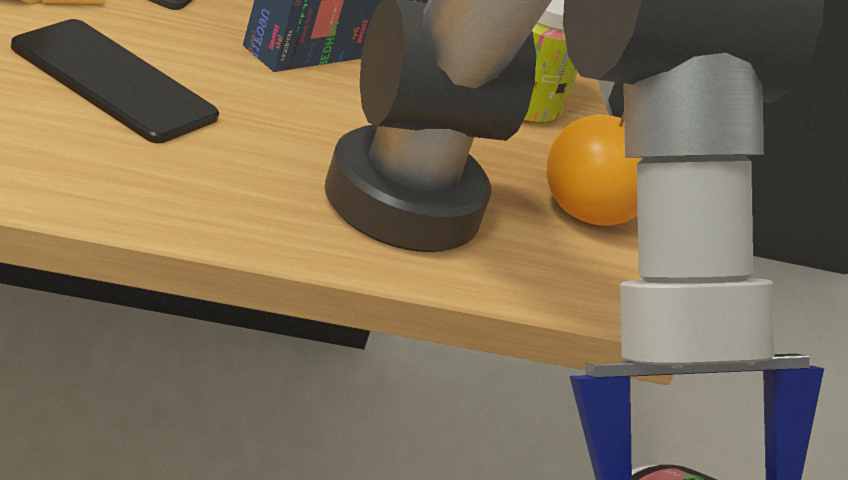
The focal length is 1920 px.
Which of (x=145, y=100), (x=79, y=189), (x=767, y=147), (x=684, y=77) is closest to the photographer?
(x=684, y=77)

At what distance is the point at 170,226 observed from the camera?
3.917 feet

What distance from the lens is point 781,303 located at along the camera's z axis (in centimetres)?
267.8

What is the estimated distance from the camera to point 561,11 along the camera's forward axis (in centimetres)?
139.0

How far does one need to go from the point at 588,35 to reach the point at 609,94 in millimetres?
2224

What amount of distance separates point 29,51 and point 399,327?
0.326 metres

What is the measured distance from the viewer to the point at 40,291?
2.224m

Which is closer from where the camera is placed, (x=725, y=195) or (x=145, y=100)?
(x=725, y=195)

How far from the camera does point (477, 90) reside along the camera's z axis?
1201 mm

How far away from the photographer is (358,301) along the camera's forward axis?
1.199 m

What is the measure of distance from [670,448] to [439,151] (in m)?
1.165

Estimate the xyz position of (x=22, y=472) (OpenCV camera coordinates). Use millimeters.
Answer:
(-410, 237, 1964)

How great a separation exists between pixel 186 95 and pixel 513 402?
106.5 cm

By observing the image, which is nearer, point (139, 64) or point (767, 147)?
point (139, 64)

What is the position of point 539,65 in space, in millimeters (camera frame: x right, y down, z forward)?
(84, -128, 1408)

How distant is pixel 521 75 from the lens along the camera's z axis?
1.208 meters

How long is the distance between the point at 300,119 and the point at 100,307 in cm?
94.1

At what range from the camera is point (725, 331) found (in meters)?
0.849

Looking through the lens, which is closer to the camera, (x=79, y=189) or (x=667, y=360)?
(x=667, y=360)

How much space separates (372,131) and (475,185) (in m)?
0.081

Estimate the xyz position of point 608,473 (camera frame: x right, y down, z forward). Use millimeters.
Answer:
(83, 104, 861)

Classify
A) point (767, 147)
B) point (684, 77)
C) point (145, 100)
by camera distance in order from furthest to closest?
point (767, 147), point (145, 100), point (684, 77)

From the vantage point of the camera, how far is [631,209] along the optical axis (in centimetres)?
131.4
